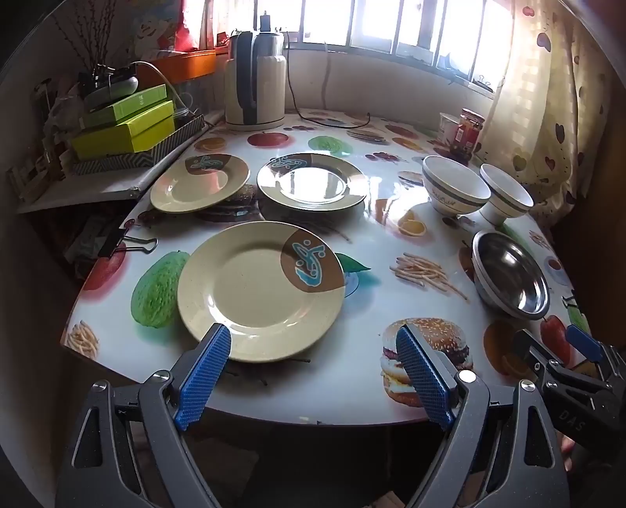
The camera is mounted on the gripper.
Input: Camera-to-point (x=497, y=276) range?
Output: The distance between the lens and point (x=497, y=276) is 236 mm.
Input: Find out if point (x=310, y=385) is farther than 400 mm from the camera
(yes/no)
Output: No.
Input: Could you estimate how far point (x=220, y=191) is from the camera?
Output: The depth of point (x=220, y=191) is 289 mm.
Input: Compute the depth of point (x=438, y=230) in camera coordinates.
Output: Seen from the camera, point (x=438, y=230) lies at a depth of 287 mm.
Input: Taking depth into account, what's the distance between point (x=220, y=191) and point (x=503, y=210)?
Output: Between point (x=220, y=191) and point (x=503, y=210), the distance is 413 mm.
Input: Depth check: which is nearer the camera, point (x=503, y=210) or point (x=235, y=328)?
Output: Of point (x=503, y=210) and point (x=235, y=328), the camera is closer to point (x=235, y=328).
